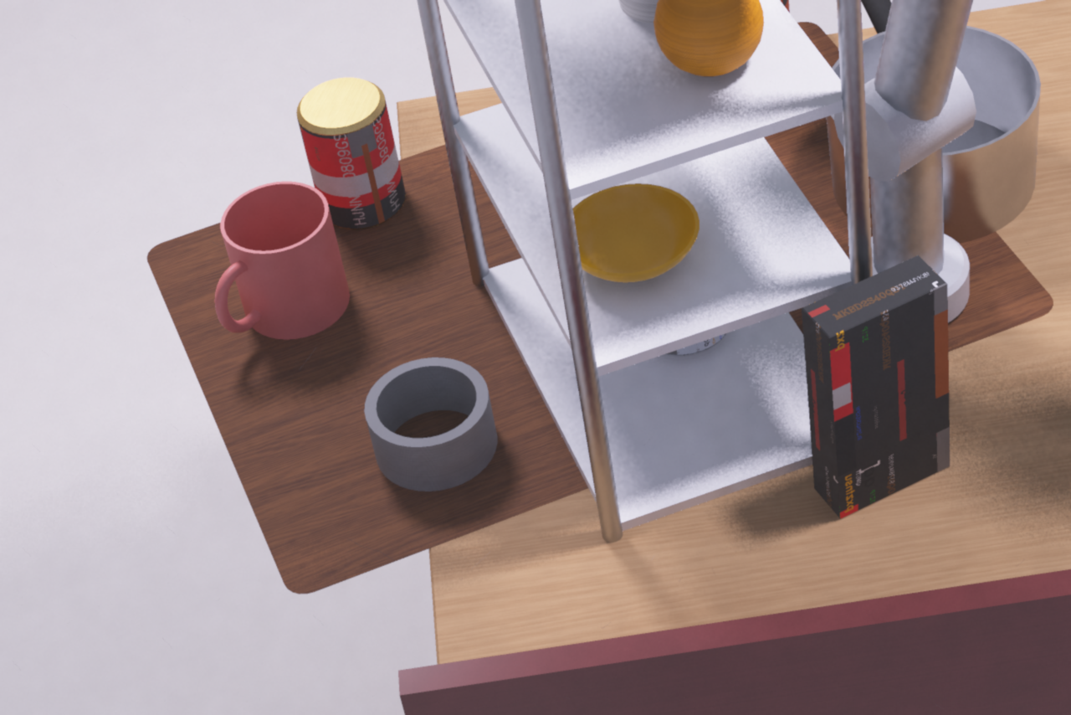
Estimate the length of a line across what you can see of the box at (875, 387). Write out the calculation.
Real size ~ 10.2 cm
Edge pixels: (807, 392), (948, 382)
Size in the image = sqrt((948 - 807)**2 + (392 - 382)**2) = 141 px
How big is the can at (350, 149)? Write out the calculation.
Real size ~ 12.7 cm
Edge pixels: (333, 79), (370, 227)
Size in the image = sqrt((370 - 333)**2 + (227 - 79)**2) = 153 px
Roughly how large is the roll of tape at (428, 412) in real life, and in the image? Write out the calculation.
Real size ~ 10.5 cm
Edge pixels: (415, 360), (447, 488)
Size in the image = sqrt((447 - 415)**2 + (488 - 360)**2) = 132 px
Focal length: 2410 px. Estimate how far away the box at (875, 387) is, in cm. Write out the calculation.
Depth = focal length * real size / size in the image = 2410 * 10.2 / 141 = 174.3 cm
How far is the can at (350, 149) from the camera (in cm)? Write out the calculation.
Depth = focal length * real size / size in the image = 2410 * 12.7 / 153 = 200.0 cm
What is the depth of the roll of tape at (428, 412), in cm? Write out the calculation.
Depth = focal length * real size / size in the image = 2410 * 10.5 / 132 = 191.7 cm
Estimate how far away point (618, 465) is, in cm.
178.4
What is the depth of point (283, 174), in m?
3.086
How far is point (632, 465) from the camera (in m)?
1.782
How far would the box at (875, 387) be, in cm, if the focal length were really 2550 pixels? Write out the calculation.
Depth = focal length * real size / size in the image = 2550 * 10.2 / 141 = 184.5 cm
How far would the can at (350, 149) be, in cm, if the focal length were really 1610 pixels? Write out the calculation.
Depth = focal length * real size / size in the image = 1610 * 12.7 / 153 = 133.6 cm
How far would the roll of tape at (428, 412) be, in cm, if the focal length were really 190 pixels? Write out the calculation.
Depth = focal length * real size / size in the image = 190 * 10.5 / 132 = 15.1 cm
